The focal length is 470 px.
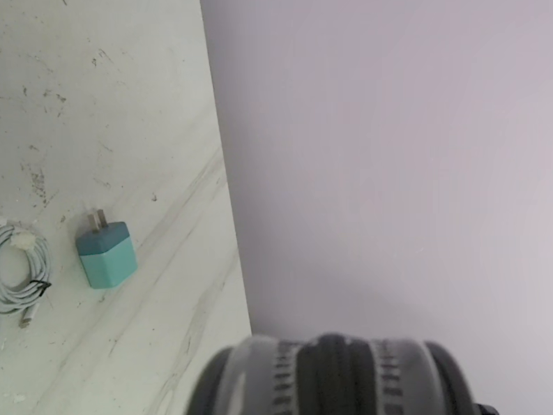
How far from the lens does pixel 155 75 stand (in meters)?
0.59

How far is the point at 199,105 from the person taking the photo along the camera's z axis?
2.248 ft

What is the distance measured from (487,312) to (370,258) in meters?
0.20

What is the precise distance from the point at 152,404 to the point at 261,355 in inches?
18.69

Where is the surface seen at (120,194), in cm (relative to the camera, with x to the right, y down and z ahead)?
(-15.3, -1.2, 50.7)

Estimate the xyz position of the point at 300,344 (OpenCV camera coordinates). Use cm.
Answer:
(0.5, 2.3, 8.5)

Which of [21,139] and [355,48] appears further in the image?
[355,48]

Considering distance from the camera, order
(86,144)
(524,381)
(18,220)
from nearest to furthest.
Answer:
1. (18,220)
2. (86,144)
3. (524,381)

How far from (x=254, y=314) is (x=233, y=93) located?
1.153ft

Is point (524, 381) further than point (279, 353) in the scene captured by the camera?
Yes

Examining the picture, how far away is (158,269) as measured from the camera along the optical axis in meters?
0.55

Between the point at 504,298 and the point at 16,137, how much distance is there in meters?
0.65

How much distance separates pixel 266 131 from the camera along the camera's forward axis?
0.78 metres

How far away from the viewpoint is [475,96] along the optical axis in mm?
666

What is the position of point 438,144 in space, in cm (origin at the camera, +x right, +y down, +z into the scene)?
(25.1, -9.1, 69.3)

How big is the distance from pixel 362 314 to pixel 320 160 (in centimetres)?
24.9

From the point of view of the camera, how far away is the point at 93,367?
17.55 inches

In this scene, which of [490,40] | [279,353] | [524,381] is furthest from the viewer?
[524,381]

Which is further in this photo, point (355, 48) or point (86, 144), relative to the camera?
point (355, 48)

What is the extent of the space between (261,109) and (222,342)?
343 millimetres

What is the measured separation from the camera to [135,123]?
54.3 cm

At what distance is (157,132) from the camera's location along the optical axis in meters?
0.58

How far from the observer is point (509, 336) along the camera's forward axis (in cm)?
69.5
